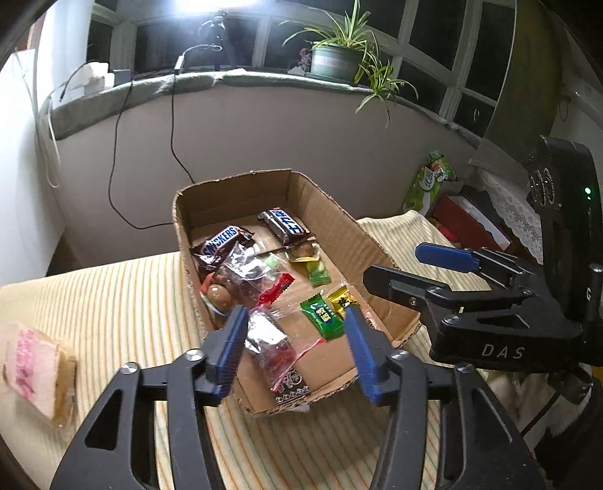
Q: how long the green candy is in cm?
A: My estimate is 4.9 centimeters.
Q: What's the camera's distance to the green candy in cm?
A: About 21.5 centimeters from the camera.
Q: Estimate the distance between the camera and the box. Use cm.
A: Roughly 27.5 centimeters.
